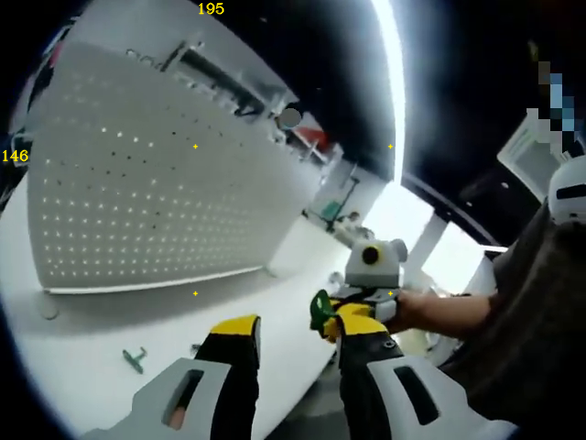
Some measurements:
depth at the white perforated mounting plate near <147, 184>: 0.22 metres
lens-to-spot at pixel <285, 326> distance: 0.47 metres
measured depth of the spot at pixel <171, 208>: 0.28 metres
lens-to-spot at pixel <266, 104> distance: 2.56 metres
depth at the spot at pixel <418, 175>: 4.03 metres
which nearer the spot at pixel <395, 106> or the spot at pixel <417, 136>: the spot at pixel <395, 106>
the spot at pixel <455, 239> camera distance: 4.10 metres
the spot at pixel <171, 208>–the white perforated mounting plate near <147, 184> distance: 0.07 metres
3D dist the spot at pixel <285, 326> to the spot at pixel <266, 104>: 2.99 metres
